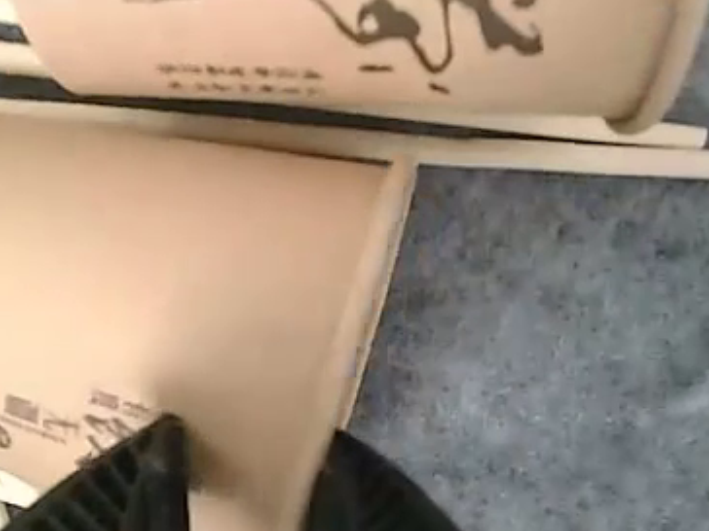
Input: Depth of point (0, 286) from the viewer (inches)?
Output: 5.5
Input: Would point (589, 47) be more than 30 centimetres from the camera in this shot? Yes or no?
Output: No.
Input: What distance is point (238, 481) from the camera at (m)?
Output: 0.134
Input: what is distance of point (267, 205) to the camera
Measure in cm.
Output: 13.9
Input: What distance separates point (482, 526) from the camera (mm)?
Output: 192
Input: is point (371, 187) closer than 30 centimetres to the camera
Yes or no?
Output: Yes.
